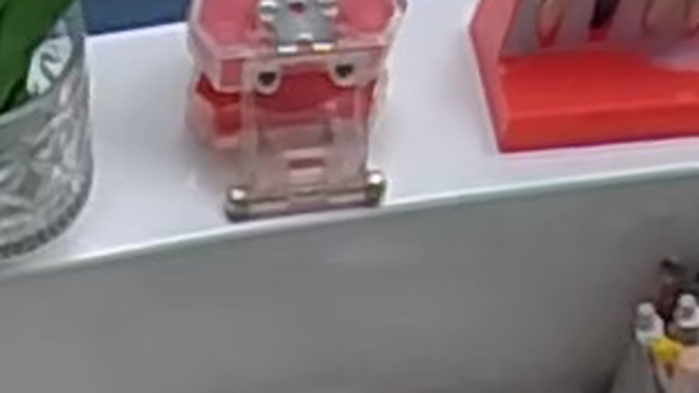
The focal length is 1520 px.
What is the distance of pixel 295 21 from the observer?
1.726ft

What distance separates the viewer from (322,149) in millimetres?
556

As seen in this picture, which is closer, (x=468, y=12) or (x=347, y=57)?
(x=347, y=57)

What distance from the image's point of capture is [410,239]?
758 mm

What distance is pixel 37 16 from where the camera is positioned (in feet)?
1.628

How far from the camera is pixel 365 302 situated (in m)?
0.754

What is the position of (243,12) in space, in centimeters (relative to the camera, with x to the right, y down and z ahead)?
(-3.7, -6.5, 53.0)

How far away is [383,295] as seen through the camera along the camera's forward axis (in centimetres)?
75.6

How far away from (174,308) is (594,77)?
10.14 inches

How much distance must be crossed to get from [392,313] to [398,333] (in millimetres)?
10

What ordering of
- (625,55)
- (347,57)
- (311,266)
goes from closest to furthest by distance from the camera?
(347,57), (625,55), (311,266)

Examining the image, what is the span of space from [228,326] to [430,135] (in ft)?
0.685

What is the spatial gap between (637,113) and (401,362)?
0.680 feet

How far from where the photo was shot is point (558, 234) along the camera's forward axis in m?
0.761

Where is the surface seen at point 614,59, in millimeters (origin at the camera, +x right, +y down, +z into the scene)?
(102, -53, 599)

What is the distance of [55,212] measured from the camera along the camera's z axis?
1.745ft

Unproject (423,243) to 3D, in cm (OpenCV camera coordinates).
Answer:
(3.6, 2.3, 75.8)

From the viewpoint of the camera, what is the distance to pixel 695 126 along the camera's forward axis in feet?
1.961

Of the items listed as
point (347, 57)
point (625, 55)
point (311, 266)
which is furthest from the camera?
point (311, 266)

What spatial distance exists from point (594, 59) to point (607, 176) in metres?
0.046

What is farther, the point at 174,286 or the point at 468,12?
the point at 174,286
